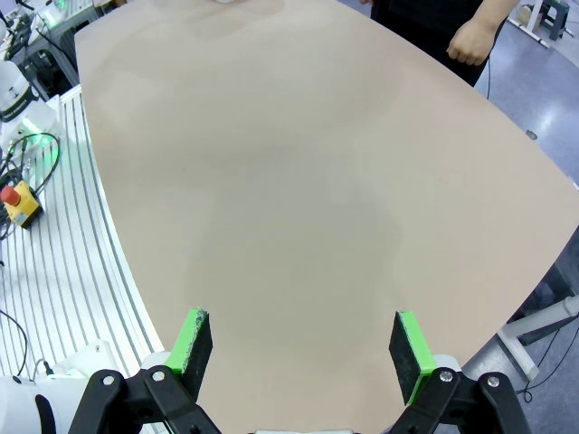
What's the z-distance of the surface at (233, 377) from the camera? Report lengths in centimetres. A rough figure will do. About 31 cm.
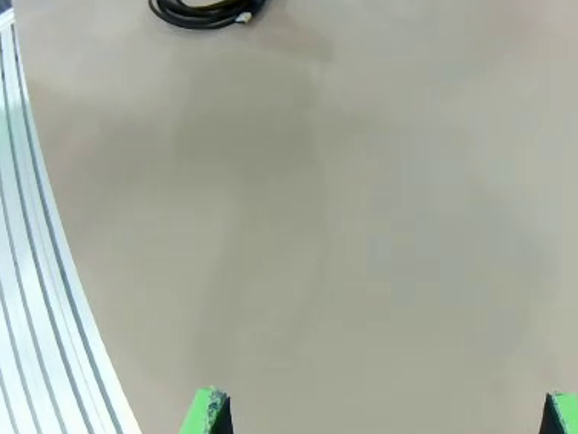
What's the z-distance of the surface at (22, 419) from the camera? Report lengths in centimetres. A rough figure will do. About 52 cm.
